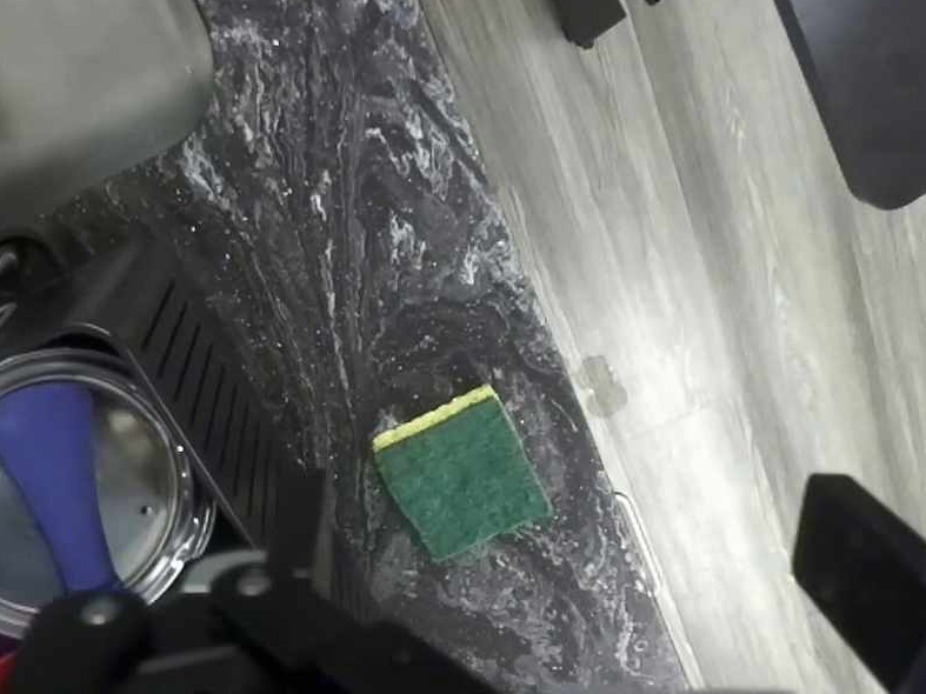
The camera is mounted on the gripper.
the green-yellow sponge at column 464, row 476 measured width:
7.4 cm
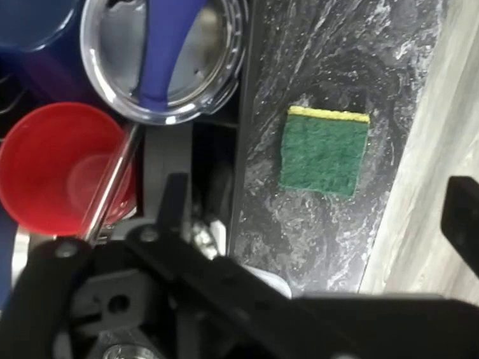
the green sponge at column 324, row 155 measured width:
7.3 cm
